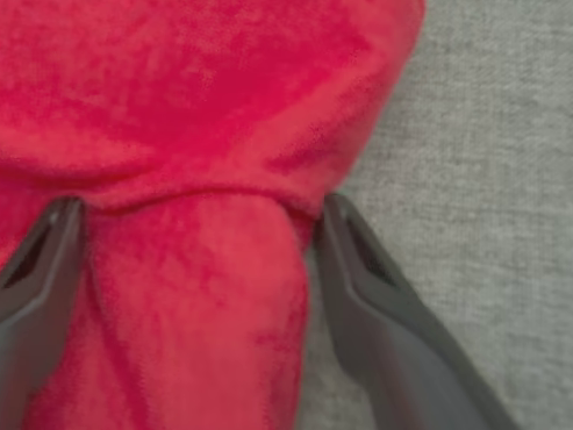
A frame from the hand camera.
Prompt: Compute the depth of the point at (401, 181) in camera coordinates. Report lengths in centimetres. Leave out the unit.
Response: 10.4

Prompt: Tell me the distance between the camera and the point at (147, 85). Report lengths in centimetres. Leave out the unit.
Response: 9.5

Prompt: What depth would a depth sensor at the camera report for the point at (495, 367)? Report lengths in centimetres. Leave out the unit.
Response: 9.3

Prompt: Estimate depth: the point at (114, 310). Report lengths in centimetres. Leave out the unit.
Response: 8.6

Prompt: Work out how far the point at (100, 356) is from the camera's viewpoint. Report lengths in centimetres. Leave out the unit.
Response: 8.5

